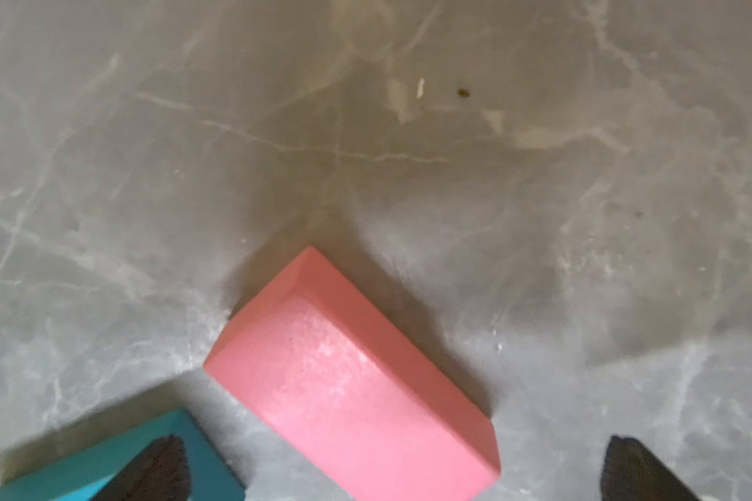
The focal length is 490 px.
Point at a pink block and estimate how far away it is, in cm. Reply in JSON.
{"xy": [309, 357], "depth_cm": 9.5}
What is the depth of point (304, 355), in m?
0.095
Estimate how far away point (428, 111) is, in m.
0.095
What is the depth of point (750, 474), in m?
0.122
